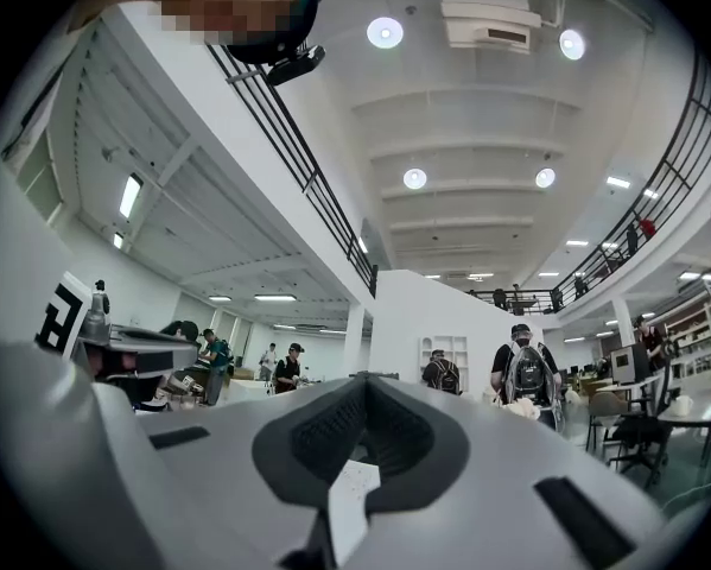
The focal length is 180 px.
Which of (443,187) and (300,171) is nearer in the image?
(300,171)

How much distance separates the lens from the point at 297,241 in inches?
80.98

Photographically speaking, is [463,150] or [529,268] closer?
[463,150]

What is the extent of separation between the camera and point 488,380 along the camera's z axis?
9.512 feet

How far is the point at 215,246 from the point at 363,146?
441.1 cm

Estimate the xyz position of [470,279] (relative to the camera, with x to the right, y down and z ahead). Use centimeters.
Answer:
(600.7, -31.1, 833.7)

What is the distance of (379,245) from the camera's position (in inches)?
239.72

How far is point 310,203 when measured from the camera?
7.018 feet

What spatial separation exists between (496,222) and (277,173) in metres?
7.228

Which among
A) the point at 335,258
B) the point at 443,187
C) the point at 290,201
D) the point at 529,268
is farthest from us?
the point at 529,268

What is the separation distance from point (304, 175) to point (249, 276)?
266.5 cm

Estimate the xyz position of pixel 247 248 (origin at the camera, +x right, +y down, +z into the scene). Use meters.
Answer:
(-1.825, -0.615, 2.784)

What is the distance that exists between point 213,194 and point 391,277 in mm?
4211

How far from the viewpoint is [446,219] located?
19.731 ft

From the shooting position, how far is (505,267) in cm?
740.1

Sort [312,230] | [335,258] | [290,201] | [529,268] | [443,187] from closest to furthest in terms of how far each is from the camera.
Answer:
[290,201], [312,230], [335,258], [443,187], [529,268]

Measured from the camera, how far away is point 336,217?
318.4 centimetres

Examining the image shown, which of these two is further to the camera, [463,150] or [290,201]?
[463,150]

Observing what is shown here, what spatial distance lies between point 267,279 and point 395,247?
5822 millimetres

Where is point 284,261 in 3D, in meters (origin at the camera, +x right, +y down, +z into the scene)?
(-1.163, -0.380, 2.835)

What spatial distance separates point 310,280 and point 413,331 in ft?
8.455

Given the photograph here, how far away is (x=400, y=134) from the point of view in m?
3.854

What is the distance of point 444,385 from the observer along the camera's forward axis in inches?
90.95
